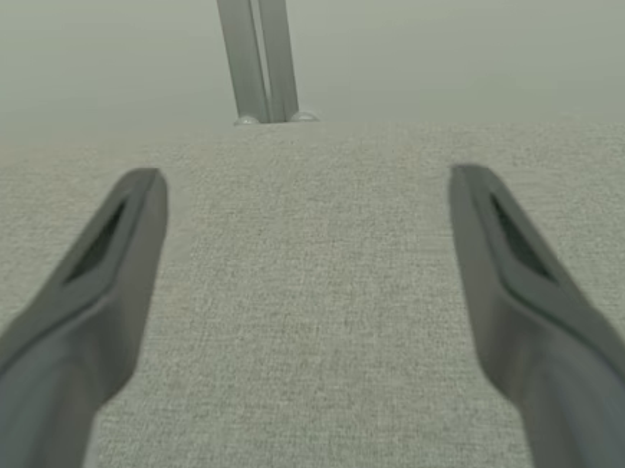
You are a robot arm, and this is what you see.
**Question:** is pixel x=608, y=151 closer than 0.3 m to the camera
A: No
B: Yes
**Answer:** A

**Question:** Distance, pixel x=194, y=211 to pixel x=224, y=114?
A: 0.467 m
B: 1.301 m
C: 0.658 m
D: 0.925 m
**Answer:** A

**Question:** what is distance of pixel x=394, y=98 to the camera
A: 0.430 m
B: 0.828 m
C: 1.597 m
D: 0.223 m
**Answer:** B

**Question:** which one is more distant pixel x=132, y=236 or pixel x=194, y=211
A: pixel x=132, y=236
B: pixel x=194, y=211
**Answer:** B

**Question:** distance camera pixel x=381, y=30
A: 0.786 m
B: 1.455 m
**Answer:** A

